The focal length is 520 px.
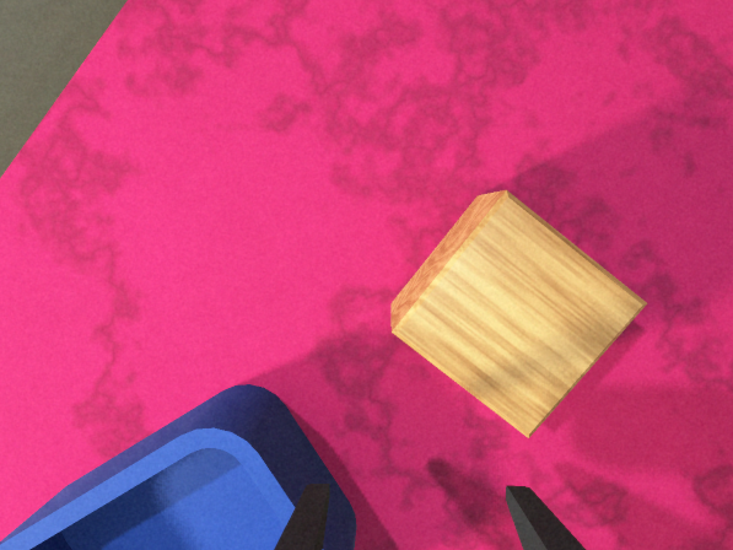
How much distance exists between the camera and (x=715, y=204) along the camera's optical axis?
0.581ft

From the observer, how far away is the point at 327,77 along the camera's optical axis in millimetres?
178

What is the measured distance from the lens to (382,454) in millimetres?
193

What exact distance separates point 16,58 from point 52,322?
60.8 cm

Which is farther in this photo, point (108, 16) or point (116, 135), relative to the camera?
point (108, 16)

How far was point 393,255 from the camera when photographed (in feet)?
0.604

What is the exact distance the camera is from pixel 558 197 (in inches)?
7.05

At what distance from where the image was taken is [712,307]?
18.1cm

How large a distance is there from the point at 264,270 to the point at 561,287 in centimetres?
10.2

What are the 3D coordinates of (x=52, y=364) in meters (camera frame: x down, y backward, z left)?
(0.033, -0.195, 0.117)

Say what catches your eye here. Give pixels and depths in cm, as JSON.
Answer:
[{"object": "cube", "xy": [512, 309], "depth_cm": 13.6}, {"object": "tray", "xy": [186, 501], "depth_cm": 19.5}]

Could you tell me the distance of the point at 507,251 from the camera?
0.135 metres

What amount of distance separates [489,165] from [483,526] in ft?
0.437

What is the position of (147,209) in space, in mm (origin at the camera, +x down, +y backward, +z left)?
(-23, -186, 78)

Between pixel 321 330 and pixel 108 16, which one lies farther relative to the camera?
pixel 108 16

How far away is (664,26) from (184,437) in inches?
7.90

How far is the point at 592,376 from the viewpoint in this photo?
18.6 cm
